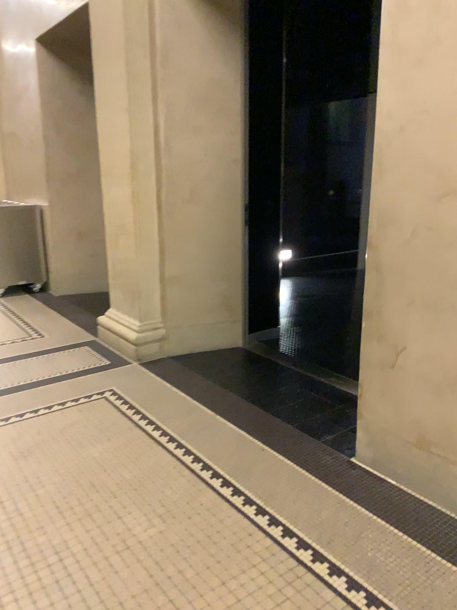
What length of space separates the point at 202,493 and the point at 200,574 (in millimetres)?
456

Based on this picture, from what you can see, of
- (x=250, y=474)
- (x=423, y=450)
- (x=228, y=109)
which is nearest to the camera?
(x=423, y=450)

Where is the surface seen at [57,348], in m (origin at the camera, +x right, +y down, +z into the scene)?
(-1.34, 0.39, 3.97)

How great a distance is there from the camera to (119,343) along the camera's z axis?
3.97m

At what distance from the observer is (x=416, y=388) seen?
208cm

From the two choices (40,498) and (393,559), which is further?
(40,498)

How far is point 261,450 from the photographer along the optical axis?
2.51 metres

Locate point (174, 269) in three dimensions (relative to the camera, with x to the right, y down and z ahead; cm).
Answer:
(-40, -21, 371)

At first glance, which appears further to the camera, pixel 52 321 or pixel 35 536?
pixel 52 321

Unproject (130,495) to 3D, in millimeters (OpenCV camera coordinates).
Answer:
(-413, 842, 2156)

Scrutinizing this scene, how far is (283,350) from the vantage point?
379 centimetres

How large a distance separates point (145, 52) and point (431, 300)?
8.32 feet

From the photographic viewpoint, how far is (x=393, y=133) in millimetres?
1990

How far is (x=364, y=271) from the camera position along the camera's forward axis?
7.30ft

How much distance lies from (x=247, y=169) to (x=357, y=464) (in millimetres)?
2287

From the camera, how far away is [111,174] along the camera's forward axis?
3.70 m

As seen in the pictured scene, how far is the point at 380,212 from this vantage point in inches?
82.4

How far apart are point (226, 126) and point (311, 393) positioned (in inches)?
77.3

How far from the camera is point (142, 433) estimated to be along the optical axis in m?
2.67

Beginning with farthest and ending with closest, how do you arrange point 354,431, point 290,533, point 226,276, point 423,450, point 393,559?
1. point 226,276
2. point 354,431
3. point 423,450
4. point 290,533
5. point 393,559

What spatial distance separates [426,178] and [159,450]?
1.73 meters

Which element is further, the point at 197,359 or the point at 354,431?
the point at 197,359

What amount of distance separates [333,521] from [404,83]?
67.5 inches
